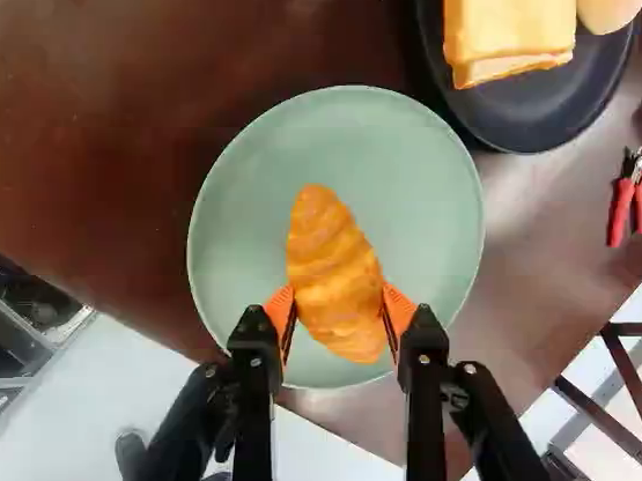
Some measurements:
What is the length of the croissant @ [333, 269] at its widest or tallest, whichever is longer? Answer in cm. 12.7
